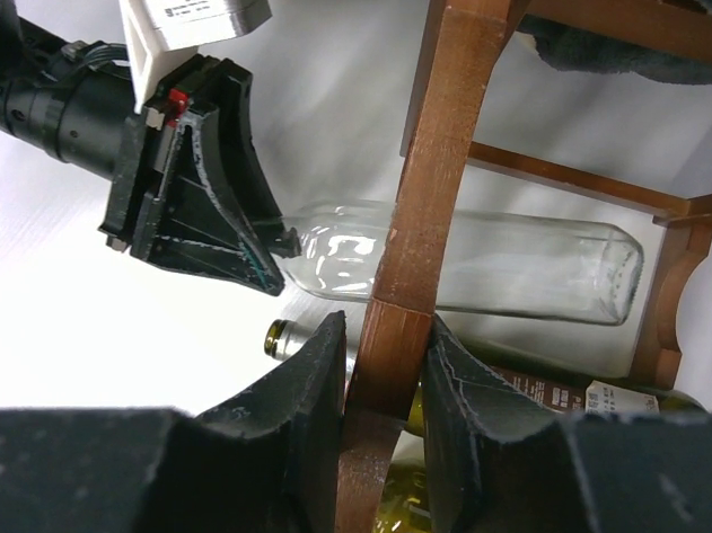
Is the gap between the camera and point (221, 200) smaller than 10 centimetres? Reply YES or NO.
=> NO
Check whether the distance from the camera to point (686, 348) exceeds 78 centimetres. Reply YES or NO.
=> NO
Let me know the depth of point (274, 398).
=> 8.4 centimetres
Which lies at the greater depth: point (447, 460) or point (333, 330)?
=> point (333, 330)
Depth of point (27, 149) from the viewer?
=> 38.6 centimetres
